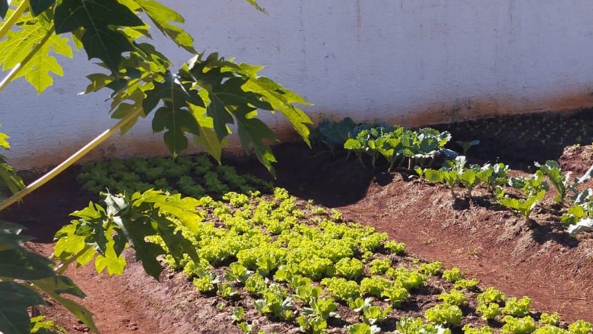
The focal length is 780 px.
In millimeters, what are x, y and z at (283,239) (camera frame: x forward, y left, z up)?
(6730, 110, -627)

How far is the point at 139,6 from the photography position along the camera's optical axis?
1.80 metres

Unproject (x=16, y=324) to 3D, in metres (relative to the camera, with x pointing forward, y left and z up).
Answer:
(1.35, 0.48, -0.27)

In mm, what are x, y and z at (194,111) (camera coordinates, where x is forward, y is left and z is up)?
(2062, 265, 143)

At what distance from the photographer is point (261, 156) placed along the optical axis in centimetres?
185

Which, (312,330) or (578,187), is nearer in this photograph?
(312,330)

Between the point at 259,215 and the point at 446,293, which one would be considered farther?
the point at 259,215

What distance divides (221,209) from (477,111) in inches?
196

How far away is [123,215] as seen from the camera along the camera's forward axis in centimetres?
211

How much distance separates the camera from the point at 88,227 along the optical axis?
2.18 meters

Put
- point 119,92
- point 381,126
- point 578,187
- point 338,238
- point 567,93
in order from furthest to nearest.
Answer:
1. point 567,93
2. point 381,126
3. point 578,187
4. point 338,238
5. point 119,92

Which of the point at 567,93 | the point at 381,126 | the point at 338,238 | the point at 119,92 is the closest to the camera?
the point at 119,92

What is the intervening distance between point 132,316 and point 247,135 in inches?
176

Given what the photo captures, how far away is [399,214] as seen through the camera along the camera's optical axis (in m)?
7.73

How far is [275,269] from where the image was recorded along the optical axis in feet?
19.6

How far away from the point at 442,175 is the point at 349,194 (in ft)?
4.15

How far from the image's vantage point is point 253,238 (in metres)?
6.62

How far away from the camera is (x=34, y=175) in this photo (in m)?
9.24

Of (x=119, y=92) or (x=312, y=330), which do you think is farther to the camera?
(x=312, y=330)

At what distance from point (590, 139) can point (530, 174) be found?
1633mm

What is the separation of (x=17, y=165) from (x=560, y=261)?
6238mm

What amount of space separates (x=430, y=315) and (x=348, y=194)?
3.61 metres

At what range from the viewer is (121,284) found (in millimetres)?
6471
